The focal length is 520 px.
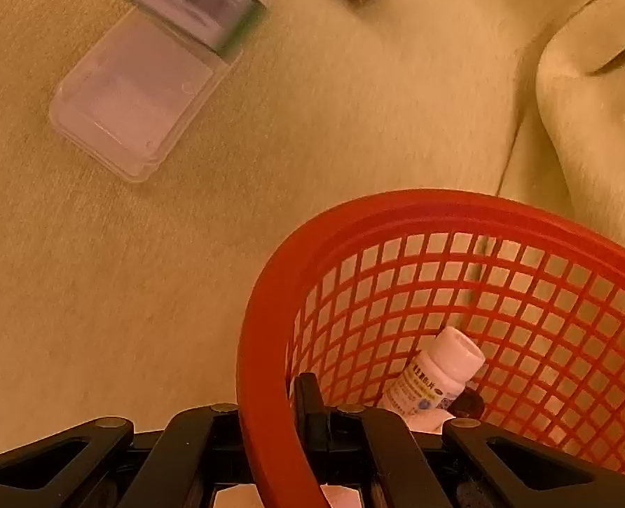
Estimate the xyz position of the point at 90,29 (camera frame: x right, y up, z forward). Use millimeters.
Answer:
(-101, 105, 213)

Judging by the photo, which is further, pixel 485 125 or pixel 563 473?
pixel 485 125

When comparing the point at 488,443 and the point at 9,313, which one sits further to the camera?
the point at 9,313

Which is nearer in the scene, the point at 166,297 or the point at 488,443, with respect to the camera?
the point at 488,443

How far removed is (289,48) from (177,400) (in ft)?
0.608

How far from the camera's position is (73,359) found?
7.61 inches

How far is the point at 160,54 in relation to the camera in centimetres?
22.9

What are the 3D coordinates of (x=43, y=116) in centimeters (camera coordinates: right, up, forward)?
(-11.4, 6.0, 19.9)

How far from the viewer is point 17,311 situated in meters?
0.184

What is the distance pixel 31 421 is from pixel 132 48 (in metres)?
0.171

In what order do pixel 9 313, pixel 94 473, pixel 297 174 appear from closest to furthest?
pixel 94 473 < pixel 9 313 < pixel 297 174

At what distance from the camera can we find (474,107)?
1.076 ft

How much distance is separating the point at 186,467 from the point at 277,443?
0.016 meters

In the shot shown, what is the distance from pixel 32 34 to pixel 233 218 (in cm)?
12.8

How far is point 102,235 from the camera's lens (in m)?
0.207

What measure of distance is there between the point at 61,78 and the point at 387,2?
0.202 meters

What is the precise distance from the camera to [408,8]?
0.308 metres

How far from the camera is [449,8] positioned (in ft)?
1.063

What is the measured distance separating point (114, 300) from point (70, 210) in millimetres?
42

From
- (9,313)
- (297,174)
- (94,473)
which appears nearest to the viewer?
(94,473)

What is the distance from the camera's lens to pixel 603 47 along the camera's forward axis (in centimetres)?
30.3

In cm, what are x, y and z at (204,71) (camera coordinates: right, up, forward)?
(-5.1, 8.8, 23.9)

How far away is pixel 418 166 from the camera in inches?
11.87
